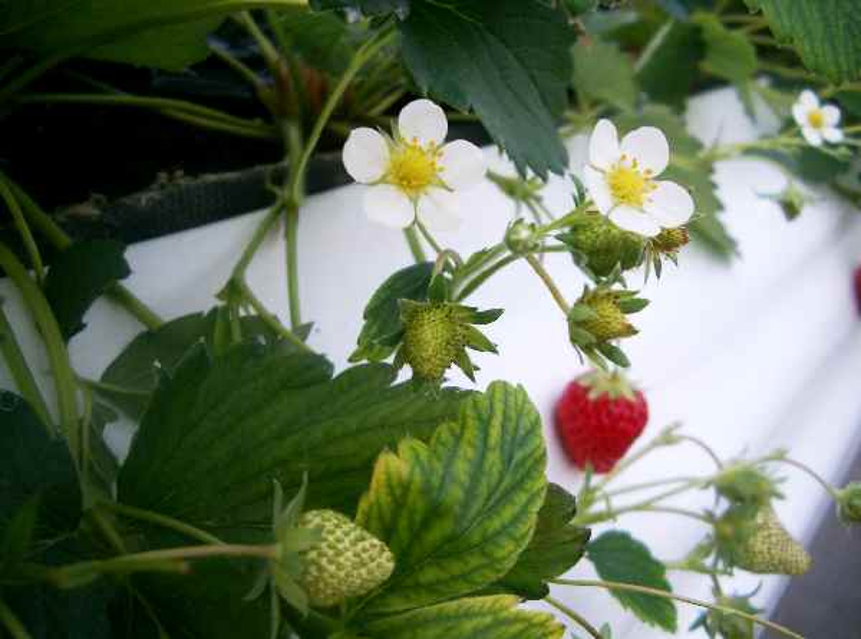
How wide is the red ripe strawberry seen at (600, 420) from the gripper's point of view?
(A) 1.3 cm
(B) 6.1 cm
(C) 2.8 cm
(D) 0.6 cm
(C) 2.8 cm
Along the viewing direction, how far away is the green unripe strawberry seen at (442, 336)?
(A) 69.9 cm
(B) 45.3 cm
(C) 29.4 cm
(C) 29.4 cm
Looking at the picture, what's the actual width of the green unripe strawberry seen at (442, 336)?
(A) 3.6 cm
(B) 2.3 cm
(B) 2.3 cm
Depth-wise, which is further back, the white flower petal cluster seen at (413, 168) or the red ripe strawberry seen at (600, 420)?
(A) the white flower petal cluster
(B) the red ripe strawberry
(B) the red ripe strawberry
Hey, how wide's the white flower petal cluster seen at (413, 168)?
(A) 5.7 cm
(B) 3.0 cm
(B) 3.0 cm
